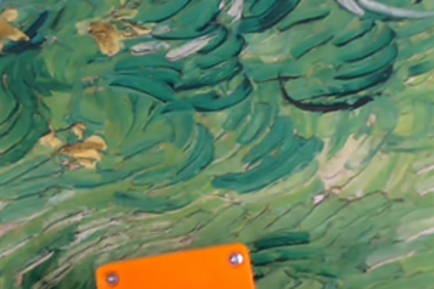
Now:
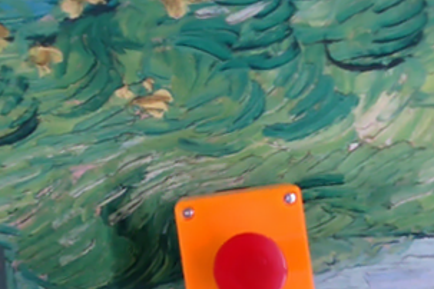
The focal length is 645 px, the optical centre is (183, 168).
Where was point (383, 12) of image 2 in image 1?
[345, 44]
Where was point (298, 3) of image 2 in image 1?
[248, 37]
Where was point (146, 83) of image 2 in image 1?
[76, 129]
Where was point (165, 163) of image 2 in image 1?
[99, 221]
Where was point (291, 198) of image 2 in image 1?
[237, 258]
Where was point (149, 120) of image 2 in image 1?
[80, 172]
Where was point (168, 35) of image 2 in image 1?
[100, 74]
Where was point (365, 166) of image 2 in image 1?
[334, 222]
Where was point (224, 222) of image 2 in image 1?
out of view
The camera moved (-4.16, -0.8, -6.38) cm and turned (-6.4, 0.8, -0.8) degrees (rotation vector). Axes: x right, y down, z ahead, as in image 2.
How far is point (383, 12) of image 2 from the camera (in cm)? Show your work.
In image 1: (345, 44)
Lens distortion: small
With the camera's turn undone = (345, 44) rotated by (6.4, -0.8, 0.8) degrees = (342, -30)
Shift in y = -30 - 12 = -42 px
Pixels from centre = -30 - 168 = -198 px
Depth = (focal length * move down - pixels from centre * move ahead) / shift = (645 * (-0.8) - (-198) * (-6.38)) / (-42) = (-516 - 1263.24) / (-42) = -1779.24 / (-42) = 42.4 cm
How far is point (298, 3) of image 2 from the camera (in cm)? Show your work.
In image 1: (248, 37)
Lens distortion: small
With the camera's turn undone = (248, 37) rotated by (6.4, -0.8, 0.8) degrees = (243, -39)
Shift in x = 243 - 298 = -55 px
Pixels from centre = 243 - 183 = 60 px
Depth = (focal length * move right - pixels from centre * move ahead) / shift = (645 * (-4.16) - 60 * (-6.38)) / (-55) = (-2683.2 - (-382.8)) / (-55) = -2300.4 / (-55) = 41.8 cm
